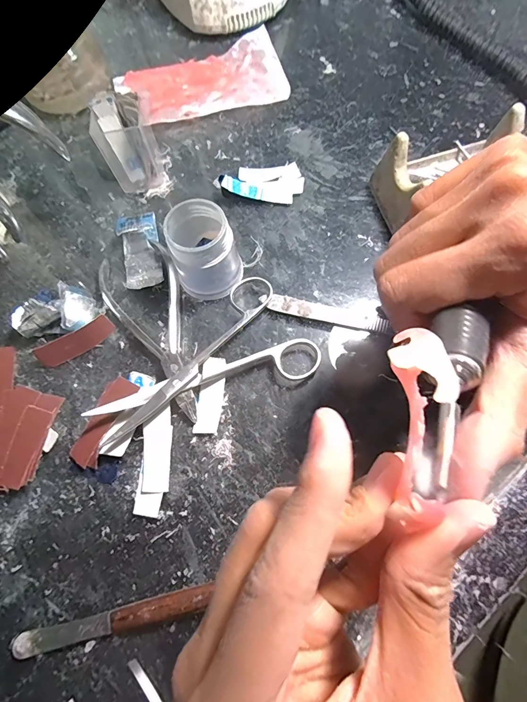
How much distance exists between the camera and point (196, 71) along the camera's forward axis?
31.7 centimetres

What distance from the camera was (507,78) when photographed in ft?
0.976

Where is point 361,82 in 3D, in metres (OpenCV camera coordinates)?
(0.086, -0.234, 0.310)

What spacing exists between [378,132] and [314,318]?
177mm

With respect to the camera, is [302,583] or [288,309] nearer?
[302,583]

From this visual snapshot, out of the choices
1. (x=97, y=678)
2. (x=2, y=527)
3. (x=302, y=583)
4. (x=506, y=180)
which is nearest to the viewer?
(x=302, y=583)

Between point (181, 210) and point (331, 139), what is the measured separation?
15.6 cm

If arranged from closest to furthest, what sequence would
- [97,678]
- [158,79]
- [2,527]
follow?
[97,678] < [2,527] < [158,79]

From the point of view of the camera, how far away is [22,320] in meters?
0.227

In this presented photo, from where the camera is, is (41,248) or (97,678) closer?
(97,678)

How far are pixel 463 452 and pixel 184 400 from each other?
150mm

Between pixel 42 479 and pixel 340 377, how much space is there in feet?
0.610

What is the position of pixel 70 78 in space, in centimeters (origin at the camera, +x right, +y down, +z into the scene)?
(-15.8, -22.3, 29.2)

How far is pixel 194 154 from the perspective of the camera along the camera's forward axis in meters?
0.289

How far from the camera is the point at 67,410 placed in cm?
22.2

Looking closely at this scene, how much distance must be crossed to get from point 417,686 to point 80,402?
20.9cm

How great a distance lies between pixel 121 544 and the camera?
195 millimetres

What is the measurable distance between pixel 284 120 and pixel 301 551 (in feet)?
1.065

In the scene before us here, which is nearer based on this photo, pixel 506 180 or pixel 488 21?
pixel 506 180

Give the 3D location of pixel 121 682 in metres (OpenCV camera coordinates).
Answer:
(-0.070, 0.163, 0.175)

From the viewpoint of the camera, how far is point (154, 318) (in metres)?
0.243

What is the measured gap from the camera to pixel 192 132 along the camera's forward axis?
29.8 cm

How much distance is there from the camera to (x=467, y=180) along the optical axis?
0.132 meters
